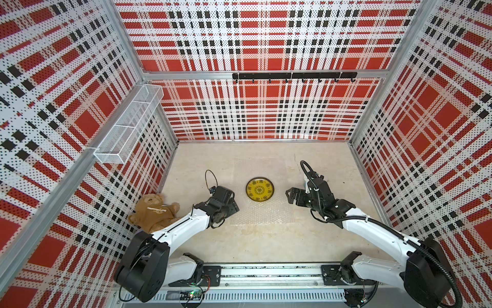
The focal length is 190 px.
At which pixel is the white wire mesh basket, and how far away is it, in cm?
(113, 148), 69.1 cm
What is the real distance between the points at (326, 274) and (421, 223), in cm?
43.9
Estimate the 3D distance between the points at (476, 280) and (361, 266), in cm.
34.3
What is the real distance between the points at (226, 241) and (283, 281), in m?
0.289
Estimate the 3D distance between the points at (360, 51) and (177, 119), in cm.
103.2
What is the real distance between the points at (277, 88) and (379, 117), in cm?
57.9
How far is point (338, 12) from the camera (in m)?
0.742
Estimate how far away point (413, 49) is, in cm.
79.8
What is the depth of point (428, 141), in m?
0.729
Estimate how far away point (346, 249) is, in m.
0.829
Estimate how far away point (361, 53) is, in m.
0.860
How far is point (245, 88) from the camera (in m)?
0.995
